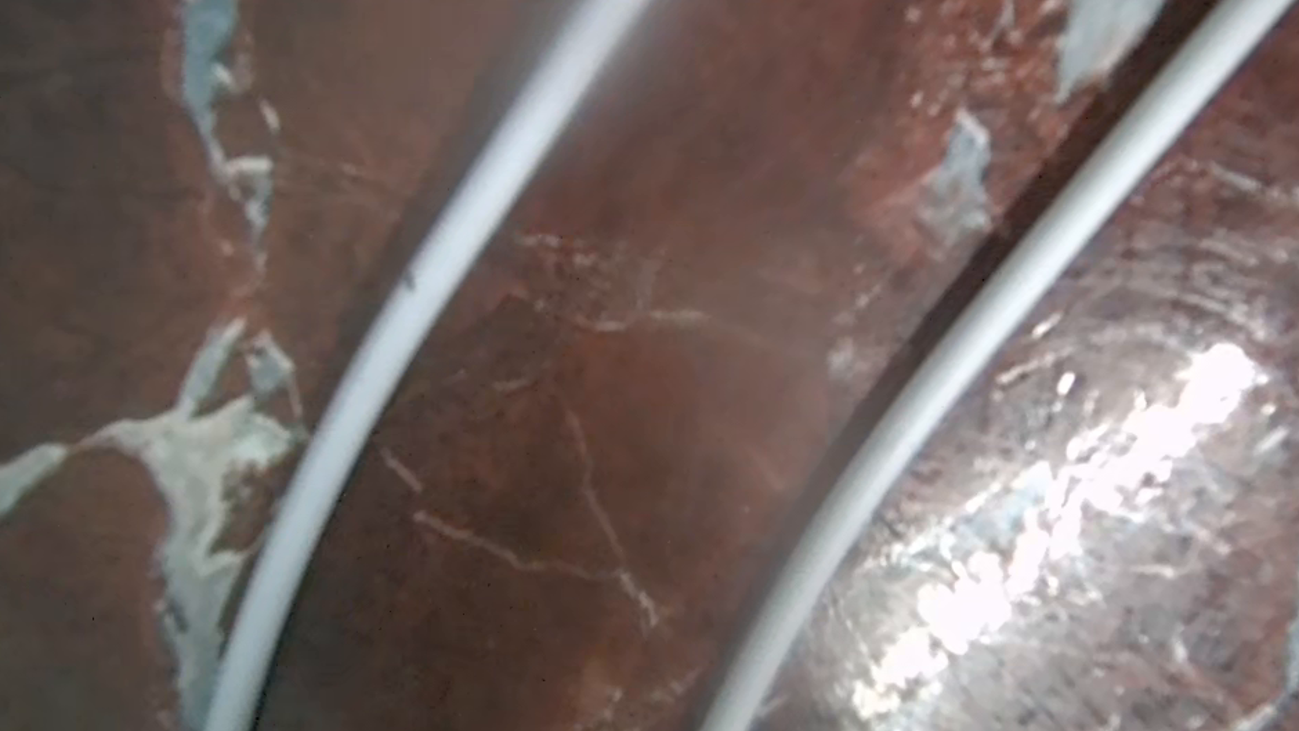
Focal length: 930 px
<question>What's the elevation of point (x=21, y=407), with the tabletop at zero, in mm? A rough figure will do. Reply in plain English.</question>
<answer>It's 0 millimetres up.</answer>
